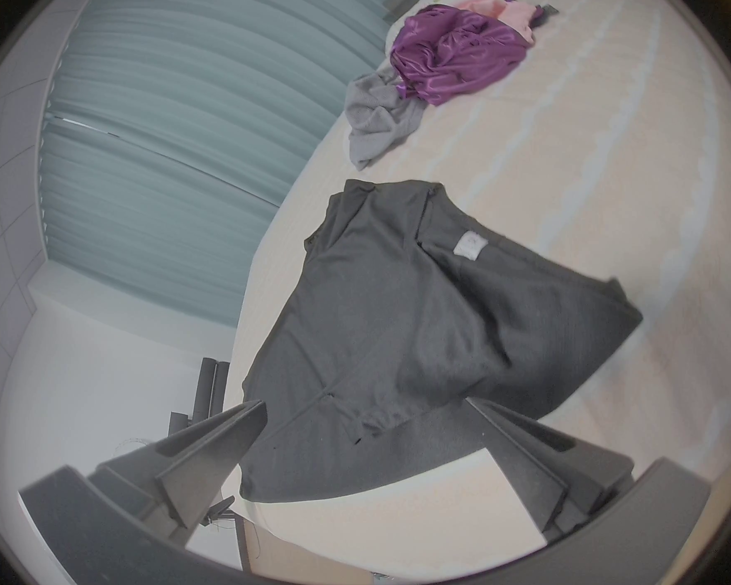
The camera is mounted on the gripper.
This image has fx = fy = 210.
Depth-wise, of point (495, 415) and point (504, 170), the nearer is point (495, 415).
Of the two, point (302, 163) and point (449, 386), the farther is point (302, 163).
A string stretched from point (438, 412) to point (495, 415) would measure 6 cm.
